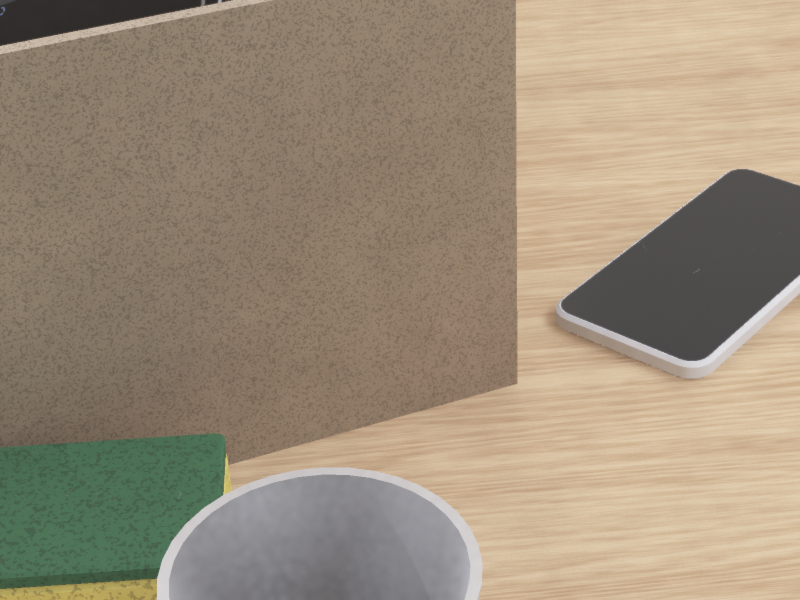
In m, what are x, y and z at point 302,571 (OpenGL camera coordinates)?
(-0.027, -0.074, -0.452)

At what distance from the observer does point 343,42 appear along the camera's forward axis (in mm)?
515

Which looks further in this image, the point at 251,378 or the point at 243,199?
the point at 251,378

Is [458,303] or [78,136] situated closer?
[78,136]

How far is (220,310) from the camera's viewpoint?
54.9 cm

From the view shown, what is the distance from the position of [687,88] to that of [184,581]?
47.1cm

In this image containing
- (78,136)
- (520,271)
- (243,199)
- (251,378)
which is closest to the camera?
(78,136)

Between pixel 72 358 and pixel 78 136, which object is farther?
pixel 72 358

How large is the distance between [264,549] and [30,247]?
13.1 cm

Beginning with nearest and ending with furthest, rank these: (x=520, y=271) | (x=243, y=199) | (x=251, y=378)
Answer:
(x=243, y=199) → (x=251, y=378) → (x=520, y=271)

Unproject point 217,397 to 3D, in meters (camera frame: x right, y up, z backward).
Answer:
(-0.063, -0.033, -0.567)

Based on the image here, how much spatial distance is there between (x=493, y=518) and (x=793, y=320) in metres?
0.16

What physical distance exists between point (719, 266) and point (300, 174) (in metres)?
0.21

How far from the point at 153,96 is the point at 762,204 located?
1.000ft

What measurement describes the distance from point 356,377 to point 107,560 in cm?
13.2

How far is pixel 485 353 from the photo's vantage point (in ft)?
1.98

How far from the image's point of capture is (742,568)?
0.53 meters

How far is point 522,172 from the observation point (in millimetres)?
749

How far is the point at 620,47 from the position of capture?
2.801 feet

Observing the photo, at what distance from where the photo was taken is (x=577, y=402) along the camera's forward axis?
1.986ft

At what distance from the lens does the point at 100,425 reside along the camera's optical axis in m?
0.55

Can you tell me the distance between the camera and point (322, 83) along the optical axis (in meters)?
0.52

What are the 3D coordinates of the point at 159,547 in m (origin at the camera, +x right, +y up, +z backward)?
(-0.071, -0.073, -0.490)
